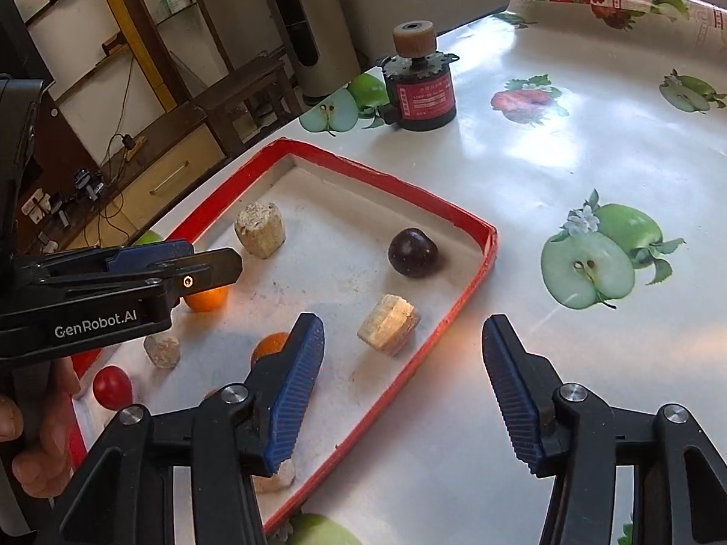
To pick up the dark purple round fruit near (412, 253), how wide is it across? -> 29 mm.
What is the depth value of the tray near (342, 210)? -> 264 mm.
